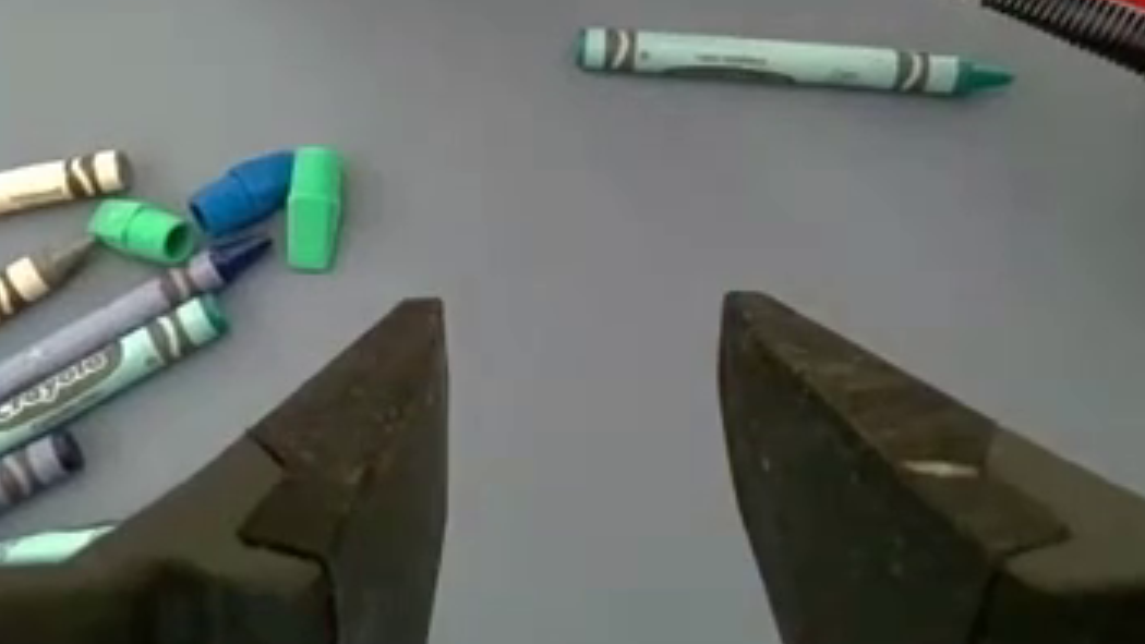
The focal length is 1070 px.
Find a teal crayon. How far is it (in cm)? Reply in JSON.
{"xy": [616, 50], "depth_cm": 22.7}
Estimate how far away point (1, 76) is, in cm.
23.8
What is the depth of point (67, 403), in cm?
19.9
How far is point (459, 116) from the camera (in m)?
0.23
